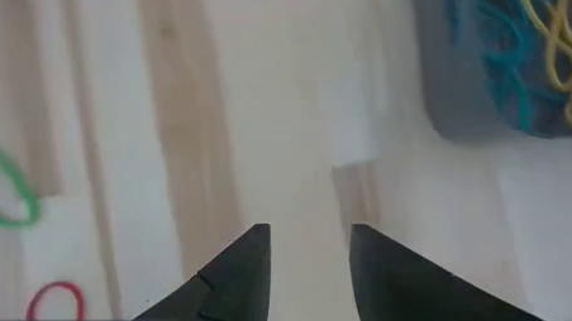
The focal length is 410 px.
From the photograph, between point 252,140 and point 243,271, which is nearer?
point 243,271

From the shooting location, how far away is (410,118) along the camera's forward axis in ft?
0.749

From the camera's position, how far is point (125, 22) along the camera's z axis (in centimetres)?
23.3

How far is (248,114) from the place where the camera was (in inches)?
9.01

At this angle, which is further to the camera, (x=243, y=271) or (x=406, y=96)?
(x=406, y=96)

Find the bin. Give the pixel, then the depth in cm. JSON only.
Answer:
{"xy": [551, 41], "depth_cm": 22.7}

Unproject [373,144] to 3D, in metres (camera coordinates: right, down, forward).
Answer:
(0.048, -0.009, 0.227)

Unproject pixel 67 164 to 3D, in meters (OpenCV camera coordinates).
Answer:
(-0.124, 0.002, 0.228)

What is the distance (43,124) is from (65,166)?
0.027 meters

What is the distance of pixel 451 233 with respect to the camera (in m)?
0.224

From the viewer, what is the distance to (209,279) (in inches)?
2.81

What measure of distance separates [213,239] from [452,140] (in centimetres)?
14.2

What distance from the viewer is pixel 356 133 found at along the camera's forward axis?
0.748ft

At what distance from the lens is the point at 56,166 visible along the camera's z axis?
228mm

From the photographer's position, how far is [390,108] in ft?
0.750

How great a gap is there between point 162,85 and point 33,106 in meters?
0.076

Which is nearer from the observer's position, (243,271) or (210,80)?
(243,271)
